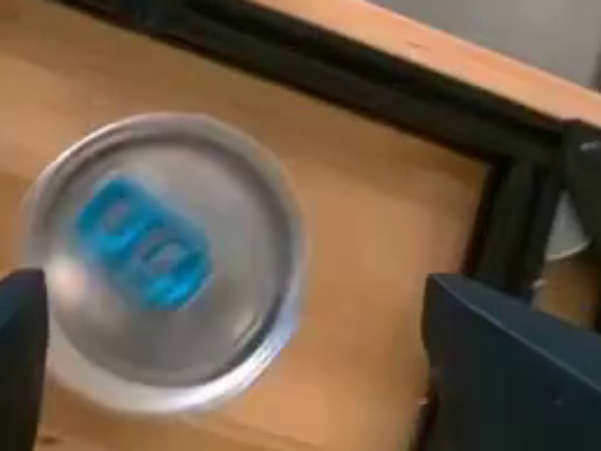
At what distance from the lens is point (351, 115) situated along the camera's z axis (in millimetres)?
292

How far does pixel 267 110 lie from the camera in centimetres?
28.4

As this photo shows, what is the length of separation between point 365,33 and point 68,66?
112mm

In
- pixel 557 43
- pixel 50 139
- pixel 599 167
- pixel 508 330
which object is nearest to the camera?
pixel 508 330

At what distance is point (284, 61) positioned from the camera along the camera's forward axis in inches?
10.76

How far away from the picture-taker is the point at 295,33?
0.270 metres

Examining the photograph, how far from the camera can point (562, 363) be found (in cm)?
8.1

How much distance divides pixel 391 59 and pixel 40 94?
12.7 centimetres

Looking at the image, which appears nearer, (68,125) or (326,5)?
(68,125)

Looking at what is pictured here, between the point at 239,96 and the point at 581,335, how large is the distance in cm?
20.8

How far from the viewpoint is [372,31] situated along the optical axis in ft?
0.961

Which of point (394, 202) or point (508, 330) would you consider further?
point (394, 202)

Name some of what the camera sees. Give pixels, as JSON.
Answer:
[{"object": "blue-tabbed can", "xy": [164, 260]}]

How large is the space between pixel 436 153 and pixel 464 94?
0.085 ft

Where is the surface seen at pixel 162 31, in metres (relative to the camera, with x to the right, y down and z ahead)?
(-0.049, -0.069, 0.261)

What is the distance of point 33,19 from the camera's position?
26.5cm

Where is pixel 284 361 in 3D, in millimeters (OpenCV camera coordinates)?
(-7, 48, 277)

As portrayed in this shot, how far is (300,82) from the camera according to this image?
0.283 meters
